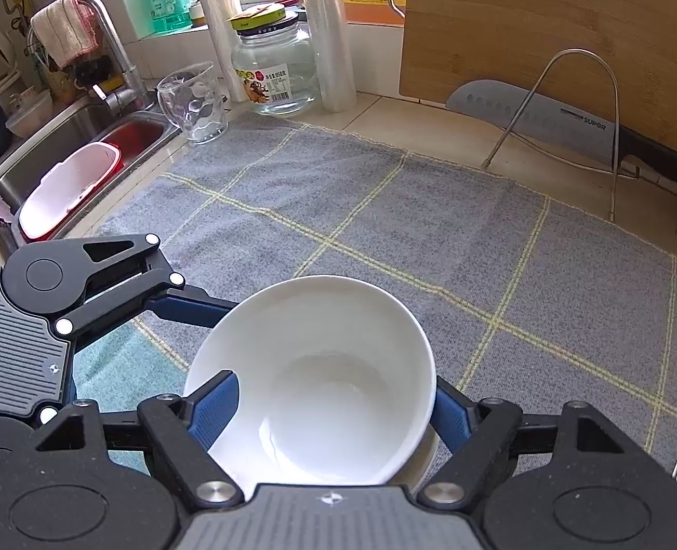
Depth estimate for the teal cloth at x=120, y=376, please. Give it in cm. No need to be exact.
28 cm
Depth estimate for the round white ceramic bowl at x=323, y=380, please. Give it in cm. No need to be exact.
17 cm
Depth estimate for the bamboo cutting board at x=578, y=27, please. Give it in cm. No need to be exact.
25 cm
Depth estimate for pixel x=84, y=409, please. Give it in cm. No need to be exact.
8 cm
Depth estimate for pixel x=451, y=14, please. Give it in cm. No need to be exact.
31 cm
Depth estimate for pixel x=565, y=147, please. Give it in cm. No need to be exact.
32 cm
